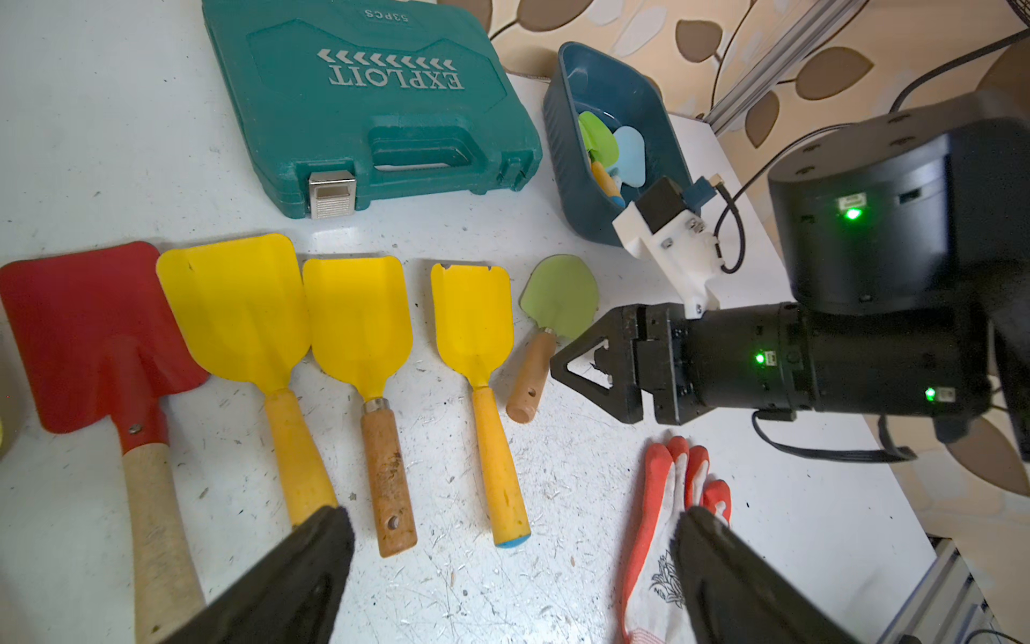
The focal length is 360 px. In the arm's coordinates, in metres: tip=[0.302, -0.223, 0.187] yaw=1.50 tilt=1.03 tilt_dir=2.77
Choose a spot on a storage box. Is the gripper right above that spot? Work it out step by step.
Storage box: pixel (562, 145)
Going straight down, the gripper lands at: (404, 525)
Gap right in the image ≈ 0.123 m
Gap up in the image ≈ 0.357 m
Image right, in the arm's axes = (cos(yaw), sin(yaw)) = (cos(1.50), sin(1.50)) = (0.071, 0.997)
Image up, in the arm's axes = (-sin(yaw), cos(yaw)) = (-0.997, 0.071)
Move = gap right * image right + gap up * image up = 0.123 * (0.071, 0.997) + 0.357 * (-0.997, 0.071) = (-0.347, 0.148) m
Goal = tip + move = (0.302, -0.223) + (-0.347, 0.148) = (-0.045, -0.075) m
Length of the move = sqrt((-0.347)^2 + 0.148^2) = 0.377 m
Lined up (within 0.02 m)? 0.377 >= 0.02, so no
